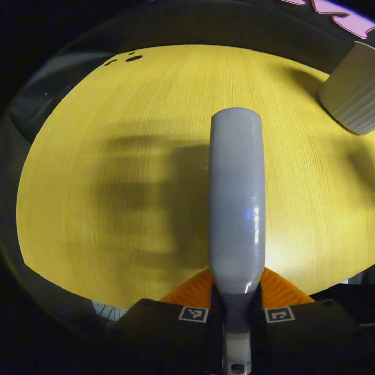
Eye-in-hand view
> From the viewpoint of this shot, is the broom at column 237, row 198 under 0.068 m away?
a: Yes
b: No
b
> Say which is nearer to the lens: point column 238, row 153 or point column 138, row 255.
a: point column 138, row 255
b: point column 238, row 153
b
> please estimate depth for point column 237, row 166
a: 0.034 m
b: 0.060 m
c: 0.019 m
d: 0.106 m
d
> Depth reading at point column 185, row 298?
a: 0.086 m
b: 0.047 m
a
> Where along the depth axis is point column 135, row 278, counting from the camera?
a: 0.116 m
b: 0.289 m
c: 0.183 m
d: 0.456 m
c
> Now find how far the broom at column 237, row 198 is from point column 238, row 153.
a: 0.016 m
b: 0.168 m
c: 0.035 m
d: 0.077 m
c
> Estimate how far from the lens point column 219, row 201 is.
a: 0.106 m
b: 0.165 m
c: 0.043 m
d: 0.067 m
a
